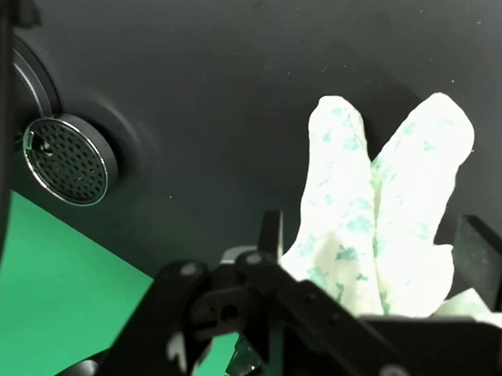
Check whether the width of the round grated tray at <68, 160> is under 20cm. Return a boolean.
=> True
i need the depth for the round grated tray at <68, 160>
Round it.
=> 15in.
